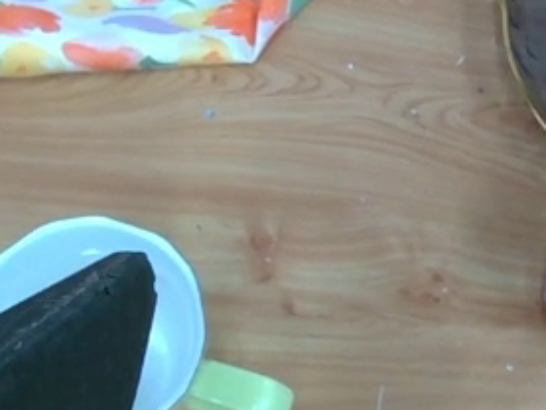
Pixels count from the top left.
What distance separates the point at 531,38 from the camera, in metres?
roughly 0.458 m
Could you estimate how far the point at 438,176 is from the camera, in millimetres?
roughly 456 mm
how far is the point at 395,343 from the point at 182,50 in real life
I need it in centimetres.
roughly 18.7 cm
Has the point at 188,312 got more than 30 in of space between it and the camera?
no
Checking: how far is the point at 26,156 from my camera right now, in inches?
roughly 17.6 in
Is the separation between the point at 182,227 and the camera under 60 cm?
yes
